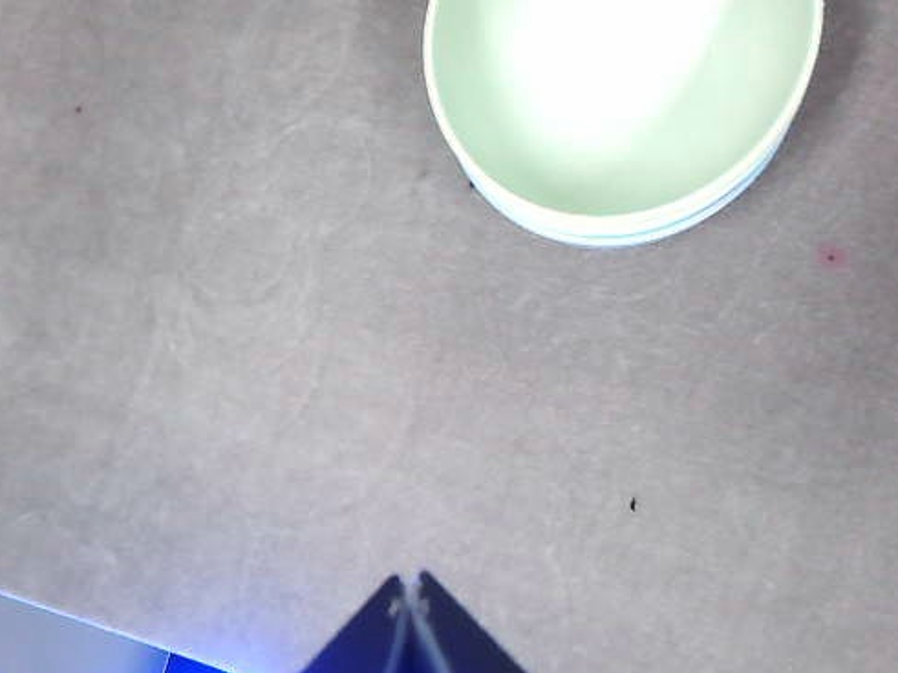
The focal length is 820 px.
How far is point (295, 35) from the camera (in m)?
0.412
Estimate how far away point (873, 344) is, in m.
0.345
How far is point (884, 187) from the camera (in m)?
0.347
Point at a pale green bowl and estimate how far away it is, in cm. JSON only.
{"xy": [602, 119], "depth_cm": 37.0}
